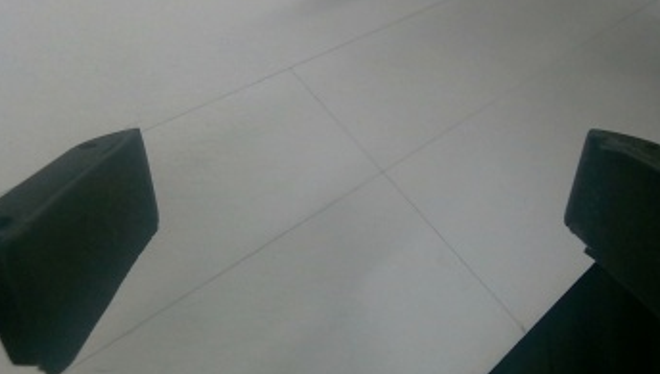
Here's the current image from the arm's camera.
<question>Is it more than 48 cm from the camera to point (198, 188)? Answer yes or no.</question>
<answer>no</answer>
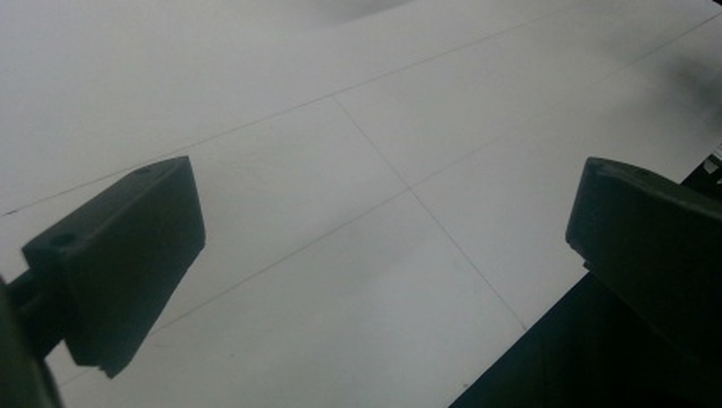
<question>Is it more than 20 cm from the camera to point (634, 260)? Answer yes or no.</question>
<answer>no</answer>
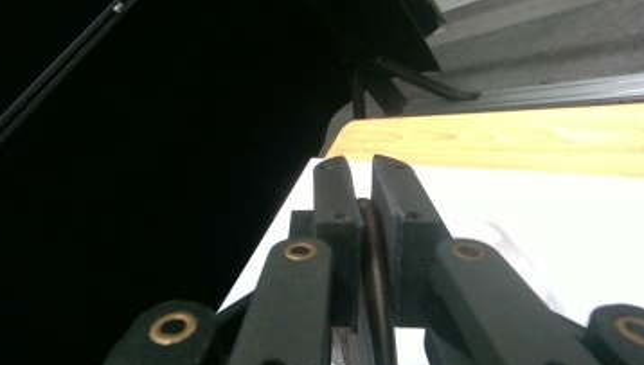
<question>Is it more than 300 cm from the camera to point (252, 175)? Answer yes or no.</question>
<answer>no</answer>
